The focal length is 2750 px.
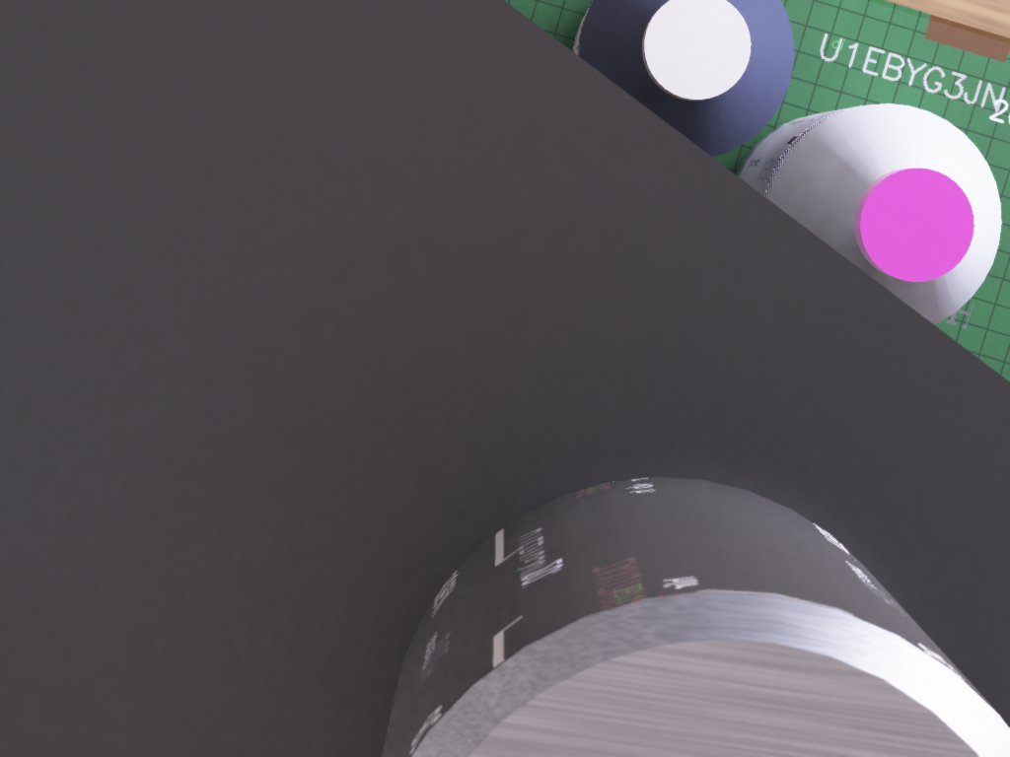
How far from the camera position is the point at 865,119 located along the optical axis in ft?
2.539

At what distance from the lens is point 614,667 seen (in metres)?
0.267

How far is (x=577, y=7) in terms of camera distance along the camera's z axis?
3.015ft

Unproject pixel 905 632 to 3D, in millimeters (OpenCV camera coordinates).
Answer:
(41, 26, 282)

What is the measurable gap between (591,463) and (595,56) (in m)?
0.447

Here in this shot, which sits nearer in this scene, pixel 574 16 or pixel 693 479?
pixel 693 479

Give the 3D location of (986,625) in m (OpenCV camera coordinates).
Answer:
(0.066, 0.034, 0.378)

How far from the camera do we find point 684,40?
772 millimetres

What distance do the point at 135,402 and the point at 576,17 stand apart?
1.845 feet

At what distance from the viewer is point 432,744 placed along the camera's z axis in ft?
0.889

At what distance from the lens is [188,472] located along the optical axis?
377 millimetres

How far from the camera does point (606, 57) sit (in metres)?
0.806

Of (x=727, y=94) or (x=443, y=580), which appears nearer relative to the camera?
(x=443, y=580)

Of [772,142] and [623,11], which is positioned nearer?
[623,11]

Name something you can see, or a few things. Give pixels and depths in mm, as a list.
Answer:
- bottle (694, 62): 772 mm

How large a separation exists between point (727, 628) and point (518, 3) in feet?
2.191

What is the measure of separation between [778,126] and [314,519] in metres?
0.567

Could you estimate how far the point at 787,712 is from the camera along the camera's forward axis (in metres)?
0.268
